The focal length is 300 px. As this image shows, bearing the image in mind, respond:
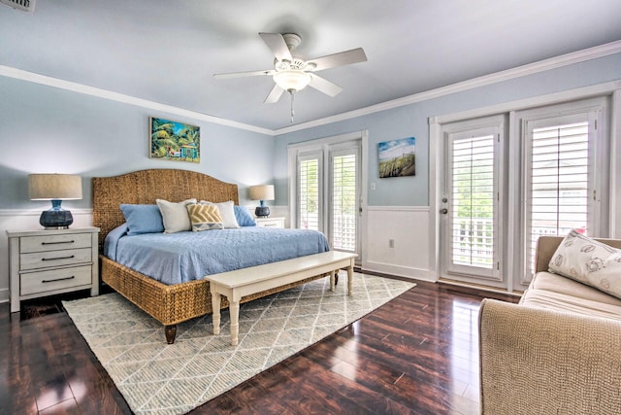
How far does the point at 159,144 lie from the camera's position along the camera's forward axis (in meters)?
4.24

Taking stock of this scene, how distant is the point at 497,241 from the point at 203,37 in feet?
12.1

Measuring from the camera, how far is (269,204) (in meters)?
5.88

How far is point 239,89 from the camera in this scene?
3.68m

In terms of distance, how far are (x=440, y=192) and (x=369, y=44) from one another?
2.10m

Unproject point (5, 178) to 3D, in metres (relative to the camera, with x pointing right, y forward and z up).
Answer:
(-3.20, 3.14, 0.31)

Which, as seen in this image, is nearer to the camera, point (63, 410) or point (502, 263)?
point (63, 410)

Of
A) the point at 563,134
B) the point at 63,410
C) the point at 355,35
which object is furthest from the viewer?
the point at 563,134

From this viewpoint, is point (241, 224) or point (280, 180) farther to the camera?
point (280, 180)

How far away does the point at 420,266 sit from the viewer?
13.0ft

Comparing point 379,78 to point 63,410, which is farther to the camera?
point 379,78

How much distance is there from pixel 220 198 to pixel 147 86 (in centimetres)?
190

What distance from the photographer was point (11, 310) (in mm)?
2824

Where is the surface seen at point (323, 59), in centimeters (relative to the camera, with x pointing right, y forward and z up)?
(10, 233, 115)

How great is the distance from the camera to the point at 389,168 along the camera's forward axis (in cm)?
422

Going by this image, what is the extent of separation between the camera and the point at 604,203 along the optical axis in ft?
9.29

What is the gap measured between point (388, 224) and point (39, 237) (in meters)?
4.02

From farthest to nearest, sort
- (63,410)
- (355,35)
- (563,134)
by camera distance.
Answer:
(563,134), (355,35), (63,410)

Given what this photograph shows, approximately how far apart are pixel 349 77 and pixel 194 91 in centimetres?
193

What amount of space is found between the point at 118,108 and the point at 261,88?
6.21 feet

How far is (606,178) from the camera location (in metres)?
2.82

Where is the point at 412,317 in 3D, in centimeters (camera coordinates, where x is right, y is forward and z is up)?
(92, 270, -99)

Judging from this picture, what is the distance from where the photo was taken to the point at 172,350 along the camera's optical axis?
82.6 inches
